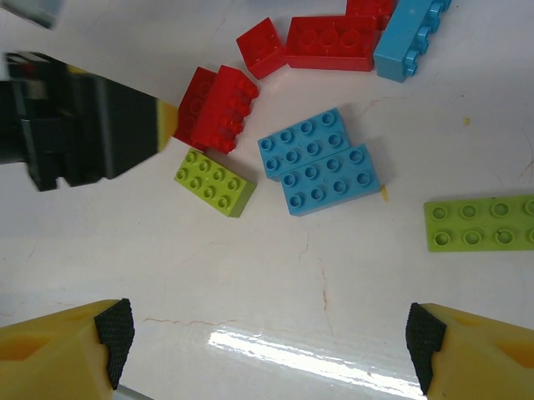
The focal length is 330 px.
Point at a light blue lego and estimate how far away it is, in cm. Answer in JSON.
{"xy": [414, 20], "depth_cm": 20.1}
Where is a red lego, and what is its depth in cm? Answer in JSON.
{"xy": [260, 45], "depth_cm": 25.5}
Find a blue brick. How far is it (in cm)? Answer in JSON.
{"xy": [344, 177], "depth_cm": 22.0}
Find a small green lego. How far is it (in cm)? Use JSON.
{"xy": [227, 192], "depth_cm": 25.8}
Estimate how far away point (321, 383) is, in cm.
22.9
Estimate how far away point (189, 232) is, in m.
0.29
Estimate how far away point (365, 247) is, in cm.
22.8
